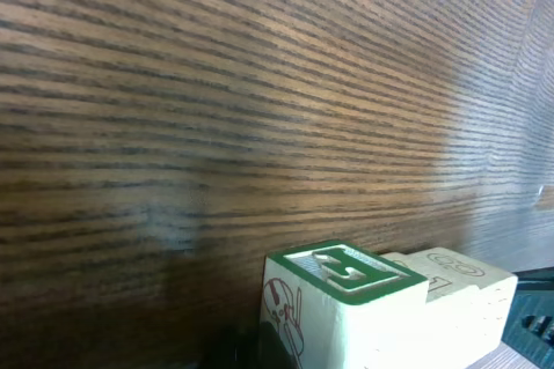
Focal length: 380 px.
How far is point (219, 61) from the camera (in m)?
0.074
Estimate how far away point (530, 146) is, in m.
0.202
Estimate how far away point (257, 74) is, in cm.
8.0
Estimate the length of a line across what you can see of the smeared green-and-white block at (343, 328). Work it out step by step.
True size ≈ 4.0 cm
Edges: (260, 320), (418, 336)
Size in pixels = sqrt((418 - 260)^2 + (336 - 320)^2) = 159 px
